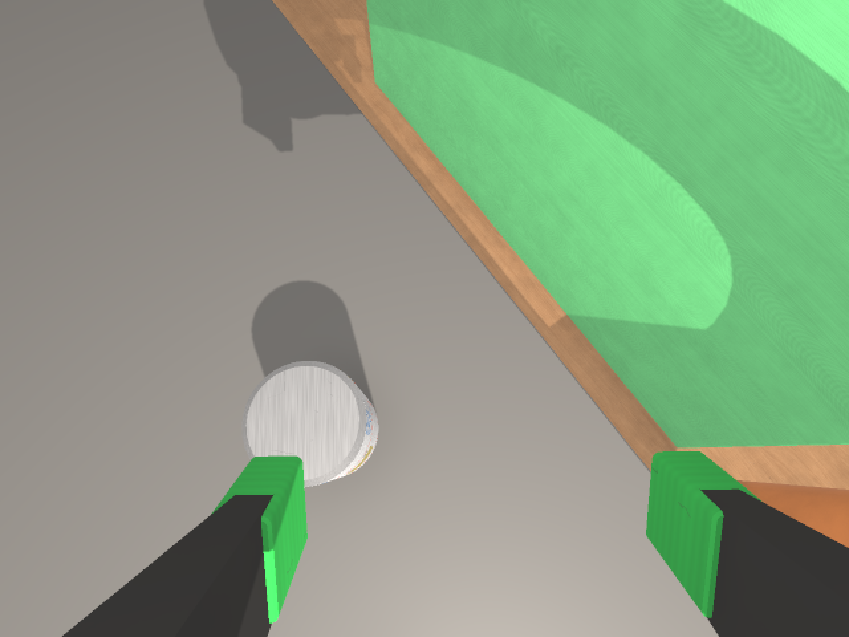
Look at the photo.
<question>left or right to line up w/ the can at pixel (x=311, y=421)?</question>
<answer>left</answer>
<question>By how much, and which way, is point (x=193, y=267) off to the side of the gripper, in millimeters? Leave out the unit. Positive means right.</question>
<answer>-213</answer>
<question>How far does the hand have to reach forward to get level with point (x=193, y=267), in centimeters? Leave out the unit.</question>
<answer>33.9</answer>
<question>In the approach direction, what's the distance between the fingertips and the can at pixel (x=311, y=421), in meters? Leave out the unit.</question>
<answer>0.182</answer>
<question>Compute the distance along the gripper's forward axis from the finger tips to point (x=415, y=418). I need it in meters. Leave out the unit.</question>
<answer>0.285</answer>
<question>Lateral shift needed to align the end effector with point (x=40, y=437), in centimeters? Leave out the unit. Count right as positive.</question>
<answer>-31.4</answer>
